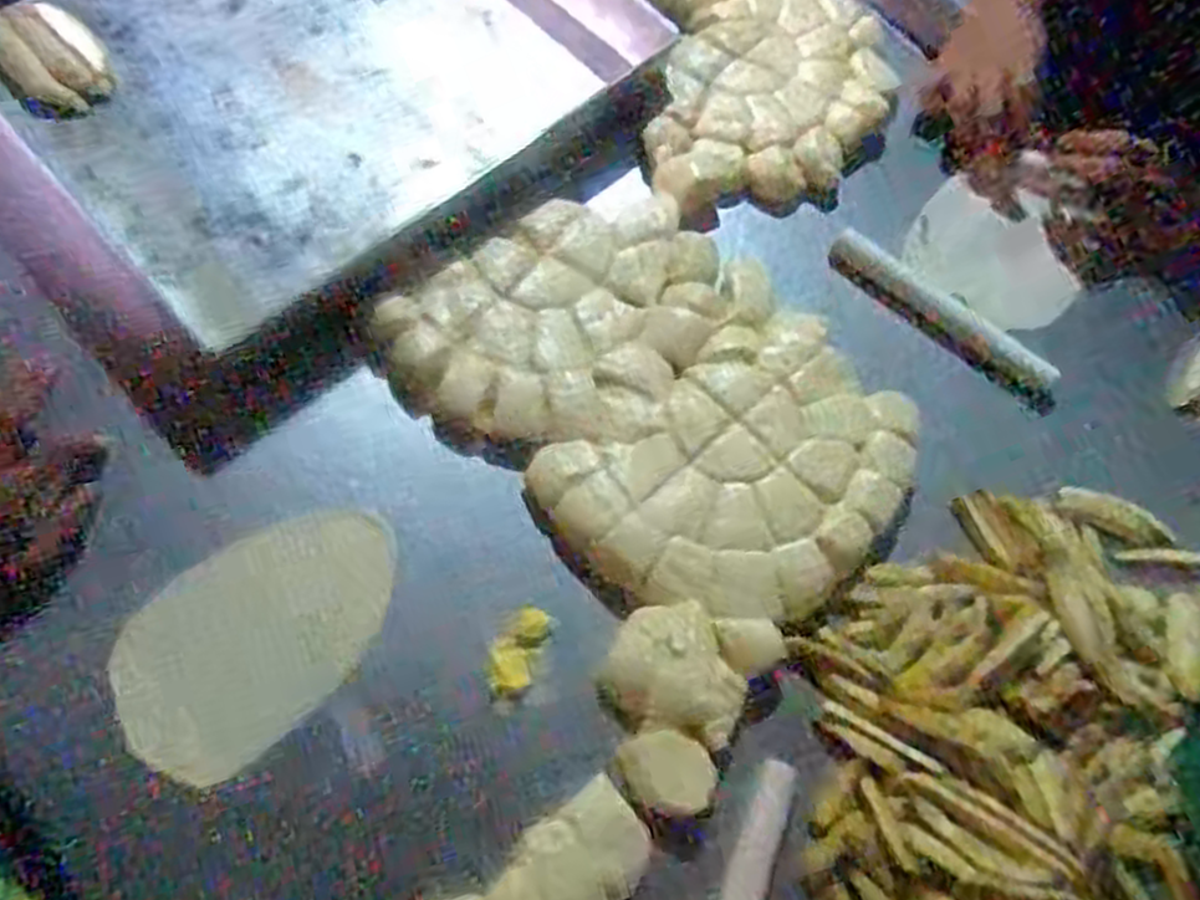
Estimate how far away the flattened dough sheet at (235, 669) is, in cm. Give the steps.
Edge pixels: (125, 747), (386, 525)
Real size: about 21.7 cm
Size in the image = sqrt((386 - 125)^2 + (747 - 525)^2) = 343 px
Focal length: about 970 px
Distance = focal length * real size / size in the image = 970 * 21.7 / 343 = 61.4 cm
